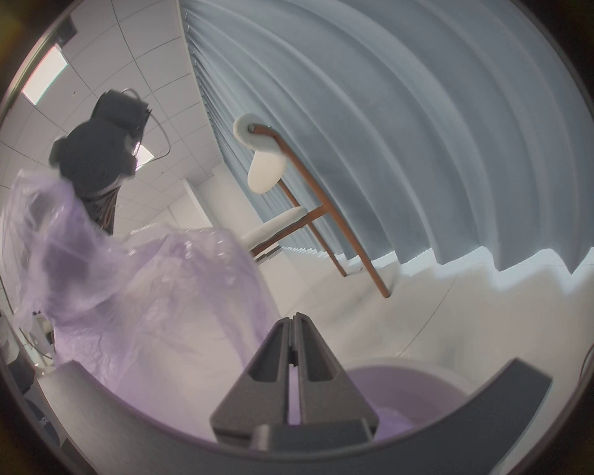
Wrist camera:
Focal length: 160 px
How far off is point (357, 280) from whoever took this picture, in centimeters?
The camera is 73.2 centimeters from point (357, 280).

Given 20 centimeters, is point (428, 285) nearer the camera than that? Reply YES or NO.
NO.

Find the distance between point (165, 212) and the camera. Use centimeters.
314.3 centimeters or so.

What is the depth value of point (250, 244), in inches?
The camera is 16.7 inches from point (250, 244).

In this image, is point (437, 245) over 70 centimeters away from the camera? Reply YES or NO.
NO.

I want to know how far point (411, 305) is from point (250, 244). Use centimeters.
Close to 51.5 centimeters.

